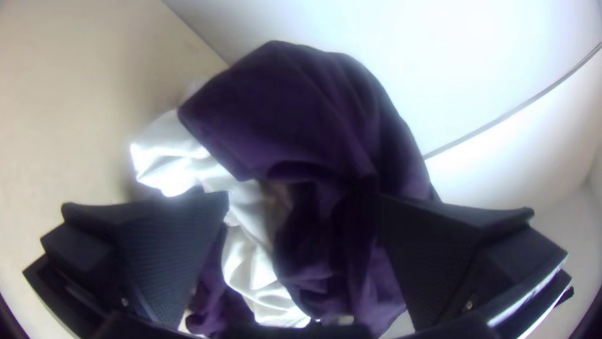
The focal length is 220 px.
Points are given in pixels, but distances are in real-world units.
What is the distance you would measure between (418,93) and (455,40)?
0.165m

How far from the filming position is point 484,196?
2.277 feet

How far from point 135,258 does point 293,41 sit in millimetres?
496

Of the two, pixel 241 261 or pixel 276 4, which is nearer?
pixel 241 261

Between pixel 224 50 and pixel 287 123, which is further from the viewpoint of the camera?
pixel 224 50

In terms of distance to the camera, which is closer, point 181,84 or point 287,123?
point 287,123

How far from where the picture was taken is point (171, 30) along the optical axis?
0.287 m

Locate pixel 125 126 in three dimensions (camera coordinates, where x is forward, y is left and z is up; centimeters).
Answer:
(20.3, 21.0, 4.3)

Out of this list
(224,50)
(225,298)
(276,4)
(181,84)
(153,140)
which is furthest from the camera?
(224,50)

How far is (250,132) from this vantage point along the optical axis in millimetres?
103

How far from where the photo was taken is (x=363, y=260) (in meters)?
0.104

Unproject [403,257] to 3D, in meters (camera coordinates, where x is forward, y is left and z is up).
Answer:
(0.077, -0.040, -0.036)

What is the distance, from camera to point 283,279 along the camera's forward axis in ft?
0.374

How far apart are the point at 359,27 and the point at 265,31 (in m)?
0.209

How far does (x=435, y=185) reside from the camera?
698mm

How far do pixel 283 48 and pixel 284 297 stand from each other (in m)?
0.156

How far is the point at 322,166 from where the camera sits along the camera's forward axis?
0.109 m

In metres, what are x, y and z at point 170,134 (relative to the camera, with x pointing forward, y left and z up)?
(0.123, 0.083, 0.020)

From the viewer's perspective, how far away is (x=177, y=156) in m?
0.124

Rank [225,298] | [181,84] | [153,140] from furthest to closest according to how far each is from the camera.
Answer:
[181,84] → [225,298] → [153,140]

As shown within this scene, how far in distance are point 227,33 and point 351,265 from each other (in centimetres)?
53.1

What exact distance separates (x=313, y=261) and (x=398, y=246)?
0.044 m

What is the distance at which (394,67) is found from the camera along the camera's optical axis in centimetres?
43.5
